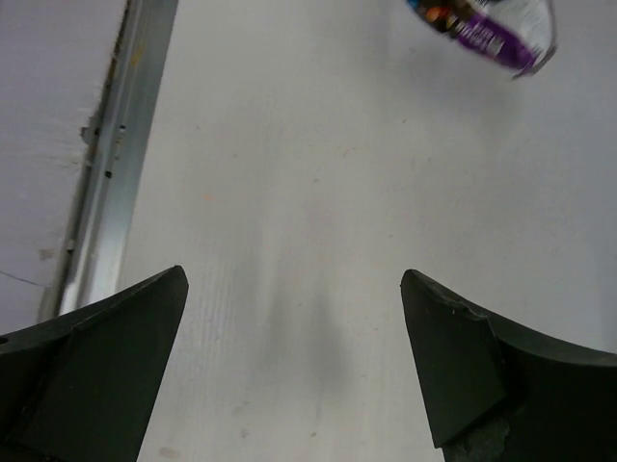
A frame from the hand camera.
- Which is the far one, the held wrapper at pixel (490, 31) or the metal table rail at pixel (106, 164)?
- the metal table rail
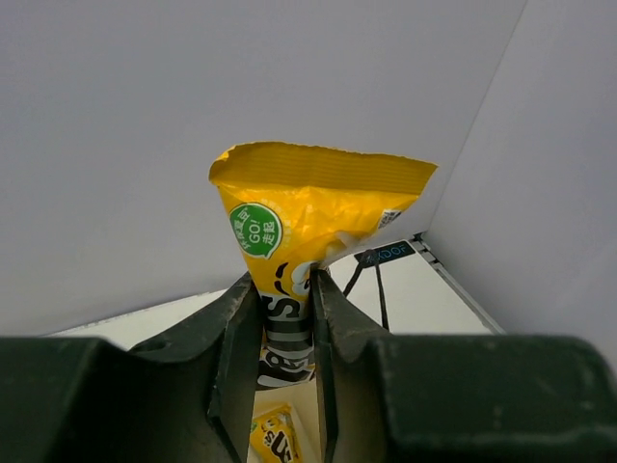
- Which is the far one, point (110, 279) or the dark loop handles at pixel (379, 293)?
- the dark loop handles at pixel (379, 293)
